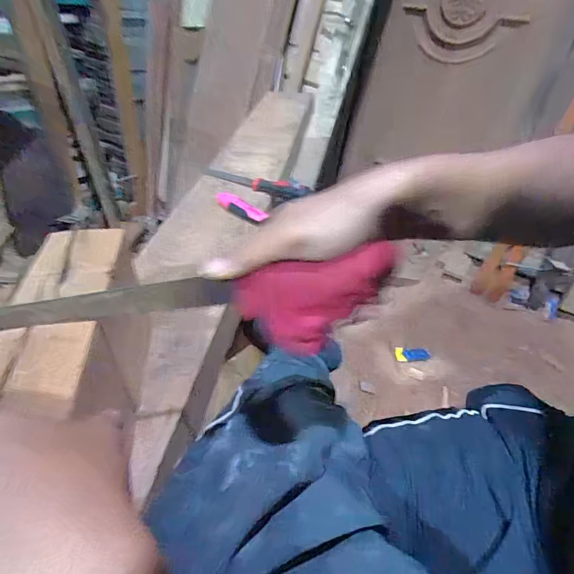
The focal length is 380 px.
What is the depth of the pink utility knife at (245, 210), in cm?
58.6
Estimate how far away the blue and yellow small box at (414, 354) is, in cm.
139.8
